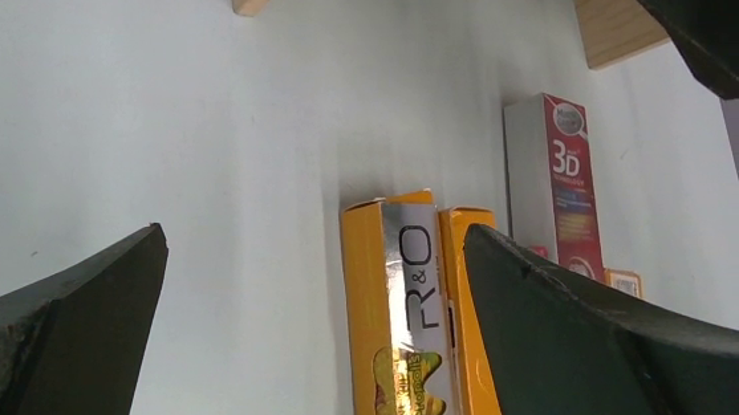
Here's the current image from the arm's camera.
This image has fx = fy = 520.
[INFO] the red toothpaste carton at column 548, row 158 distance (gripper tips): 12.1 inches.
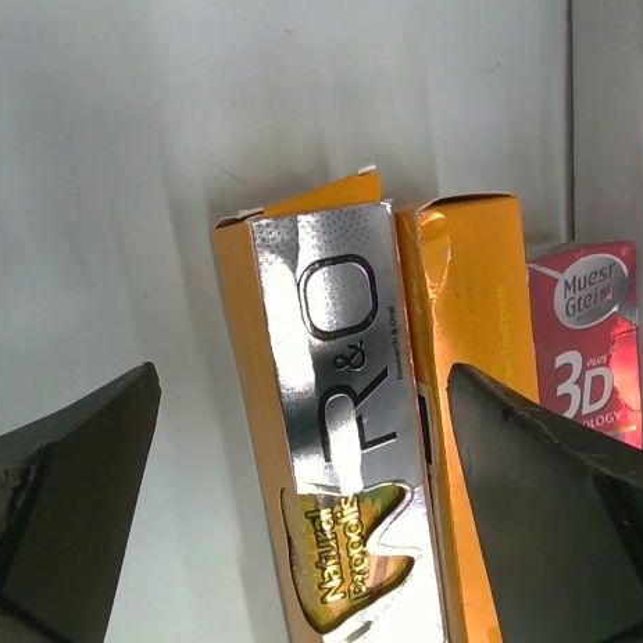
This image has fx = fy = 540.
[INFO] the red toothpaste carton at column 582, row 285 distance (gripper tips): 4.7 inches.
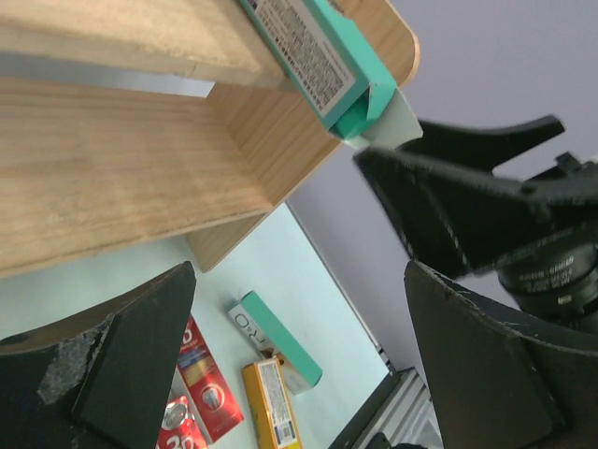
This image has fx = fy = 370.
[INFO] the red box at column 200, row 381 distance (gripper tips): 16.5 inches.
